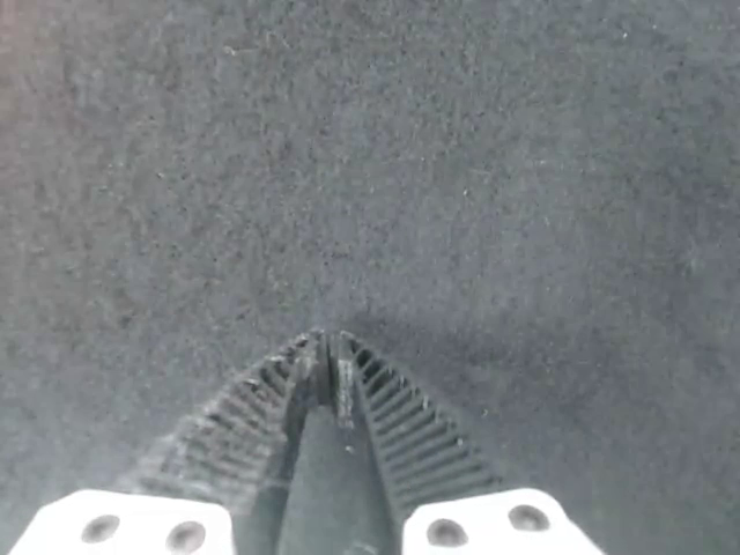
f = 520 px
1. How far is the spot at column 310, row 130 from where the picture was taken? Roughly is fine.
14 centimetres
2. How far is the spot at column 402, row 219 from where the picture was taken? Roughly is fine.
14 centimetres
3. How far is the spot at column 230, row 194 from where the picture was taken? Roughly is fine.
14 centimetres
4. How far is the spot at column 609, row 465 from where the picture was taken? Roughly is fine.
14 centimetres
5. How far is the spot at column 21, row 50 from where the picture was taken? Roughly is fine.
13 centimetres
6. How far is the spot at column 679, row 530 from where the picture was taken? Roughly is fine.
14 centimetres
